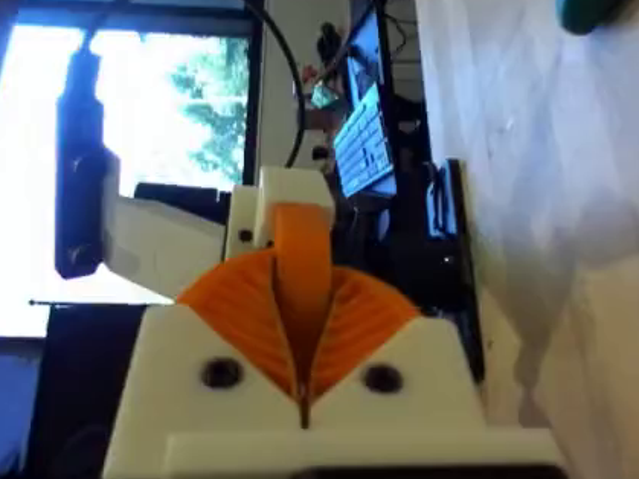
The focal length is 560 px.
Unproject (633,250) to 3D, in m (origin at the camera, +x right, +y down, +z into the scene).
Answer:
(0.147, 0.005, 0.270)

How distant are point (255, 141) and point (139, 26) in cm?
88.2

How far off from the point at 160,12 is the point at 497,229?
8.817 feet

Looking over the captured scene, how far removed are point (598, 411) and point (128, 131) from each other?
8.579 feet

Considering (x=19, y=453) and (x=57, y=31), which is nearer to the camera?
(x=19, y=453)

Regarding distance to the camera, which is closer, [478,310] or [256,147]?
[478,310]

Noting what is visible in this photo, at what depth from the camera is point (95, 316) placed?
1.883m

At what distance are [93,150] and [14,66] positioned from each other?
2647 millimetres

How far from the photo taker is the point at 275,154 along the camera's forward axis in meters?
2.376

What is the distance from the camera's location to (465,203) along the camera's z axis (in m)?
0.490

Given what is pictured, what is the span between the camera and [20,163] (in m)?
2.376

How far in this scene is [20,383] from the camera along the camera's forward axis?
2039mm

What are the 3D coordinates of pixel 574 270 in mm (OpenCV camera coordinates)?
(142, 17, 320)

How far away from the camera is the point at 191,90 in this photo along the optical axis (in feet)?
8.789

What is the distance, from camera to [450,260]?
0.477 m

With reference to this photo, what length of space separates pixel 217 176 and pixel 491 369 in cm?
227.1

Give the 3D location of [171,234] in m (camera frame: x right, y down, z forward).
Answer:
(-0.092, -0.003, 0.344)

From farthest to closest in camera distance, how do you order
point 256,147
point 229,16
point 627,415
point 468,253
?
1. point 229,16
2. point 256,147
3. point 468,253
4. point 627,415

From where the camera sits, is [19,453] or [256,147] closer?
[19,453]

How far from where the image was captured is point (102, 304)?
1912mm

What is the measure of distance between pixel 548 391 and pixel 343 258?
18.2 centimetres

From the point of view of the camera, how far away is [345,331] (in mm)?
134

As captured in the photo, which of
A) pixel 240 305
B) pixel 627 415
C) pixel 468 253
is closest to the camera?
pixel 240 305
